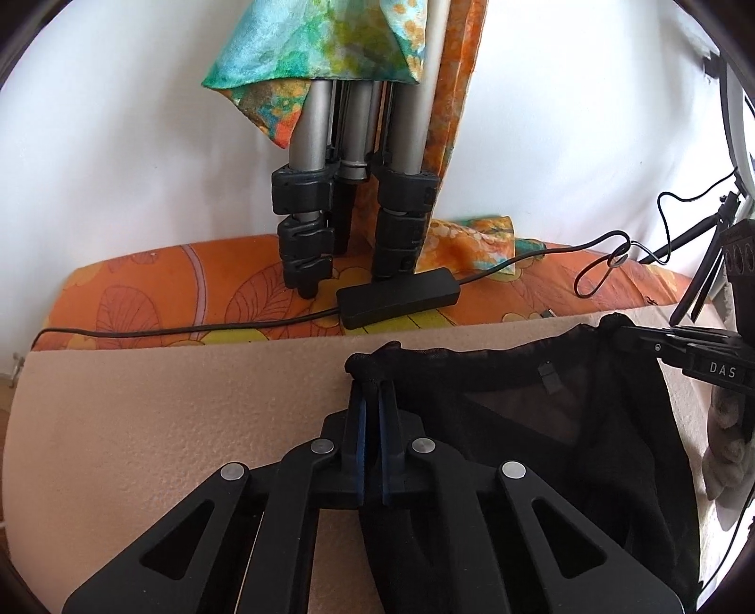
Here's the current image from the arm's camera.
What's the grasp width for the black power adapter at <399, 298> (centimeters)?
2 centimeters
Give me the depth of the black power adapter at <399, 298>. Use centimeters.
16 centimeters
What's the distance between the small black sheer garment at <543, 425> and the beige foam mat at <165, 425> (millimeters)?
185 millimeters
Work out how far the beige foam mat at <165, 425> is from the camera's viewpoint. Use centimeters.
11 centimeters
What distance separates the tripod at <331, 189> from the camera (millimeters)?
120 millimeters
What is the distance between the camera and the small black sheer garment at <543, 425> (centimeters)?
12 centimeters
